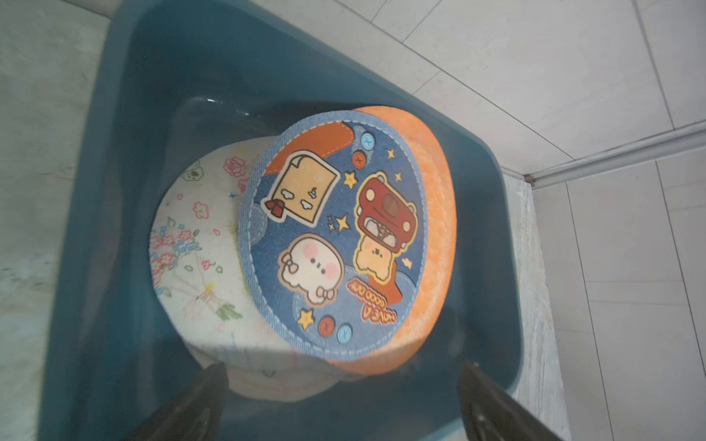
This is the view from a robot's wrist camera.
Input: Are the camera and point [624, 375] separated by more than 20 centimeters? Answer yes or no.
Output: yes
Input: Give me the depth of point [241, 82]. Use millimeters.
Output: 183 millimeters
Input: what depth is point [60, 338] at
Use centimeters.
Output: 8.3 centimeters
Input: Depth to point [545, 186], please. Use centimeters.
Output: 56.2 centimeters
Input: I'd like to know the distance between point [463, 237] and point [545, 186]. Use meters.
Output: 0.403 meters
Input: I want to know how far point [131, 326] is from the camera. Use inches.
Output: 5.5 inches
